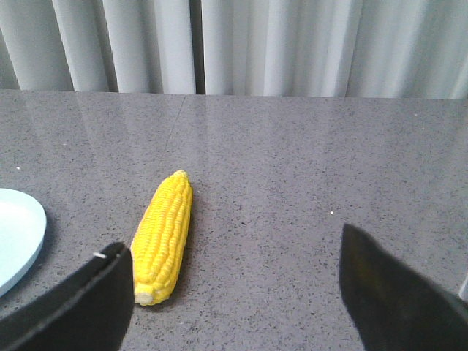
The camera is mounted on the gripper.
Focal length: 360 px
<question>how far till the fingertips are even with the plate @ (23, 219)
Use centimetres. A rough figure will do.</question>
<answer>Roughly 26 cm ahead of the tips.</answer>
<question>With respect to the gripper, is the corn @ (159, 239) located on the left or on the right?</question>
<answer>From what I can see, left.</answer>
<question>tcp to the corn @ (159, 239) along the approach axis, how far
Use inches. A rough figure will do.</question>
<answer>About 7 in, forward only.</answer>
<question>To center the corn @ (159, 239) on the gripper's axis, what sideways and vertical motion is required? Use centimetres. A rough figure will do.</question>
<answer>The alignment correction needed for the corn @ (159, 239) in the end effector's frame is 7 cm to the left and 11 cm down.</answer>
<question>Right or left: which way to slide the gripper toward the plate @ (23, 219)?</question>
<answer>The plate @ (23, 219)? left.</answer>
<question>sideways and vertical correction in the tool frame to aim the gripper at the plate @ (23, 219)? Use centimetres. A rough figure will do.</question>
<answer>You'd move 24 cm to the left and 13 cm down.</answer>
